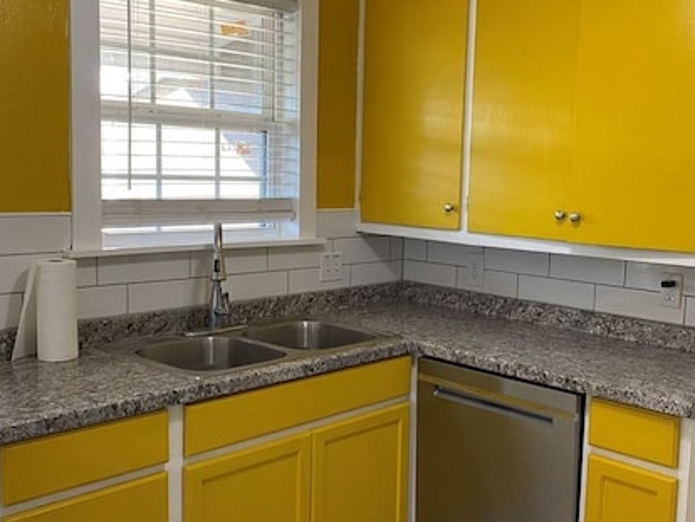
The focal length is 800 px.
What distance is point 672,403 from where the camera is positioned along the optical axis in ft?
6.65

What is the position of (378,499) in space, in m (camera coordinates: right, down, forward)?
(0.10, 0.79, 2.67)

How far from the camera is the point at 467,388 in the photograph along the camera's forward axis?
2544mm

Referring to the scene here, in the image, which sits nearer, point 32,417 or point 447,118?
point 32,417

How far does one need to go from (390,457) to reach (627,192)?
1.15m

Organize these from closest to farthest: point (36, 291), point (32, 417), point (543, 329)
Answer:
1. point (32, 417)
2. point (36, 291)
3. point (543, 329)

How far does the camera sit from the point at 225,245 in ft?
9.43

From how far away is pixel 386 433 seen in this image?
8.73 feet

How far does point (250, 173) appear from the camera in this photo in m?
2.99

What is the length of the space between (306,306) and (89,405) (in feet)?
4.24

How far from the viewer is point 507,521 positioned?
2.47 meters

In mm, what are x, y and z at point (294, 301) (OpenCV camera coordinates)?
(-201, 155, 3088)

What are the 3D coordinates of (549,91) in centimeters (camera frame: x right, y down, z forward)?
(66, -56, 260)

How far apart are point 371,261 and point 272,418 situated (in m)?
1.20

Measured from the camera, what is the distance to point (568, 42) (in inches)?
99.8

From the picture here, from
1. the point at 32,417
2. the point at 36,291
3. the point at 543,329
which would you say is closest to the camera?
the point at 32,417

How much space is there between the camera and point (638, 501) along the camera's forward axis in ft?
7.04

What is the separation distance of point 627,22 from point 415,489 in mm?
1662

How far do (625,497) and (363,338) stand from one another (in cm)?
101

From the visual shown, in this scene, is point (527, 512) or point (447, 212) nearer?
point (527, 512)

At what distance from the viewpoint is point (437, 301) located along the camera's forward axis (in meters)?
3.33

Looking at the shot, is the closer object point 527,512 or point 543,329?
point 527,512

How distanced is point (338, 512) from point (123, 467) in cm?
81
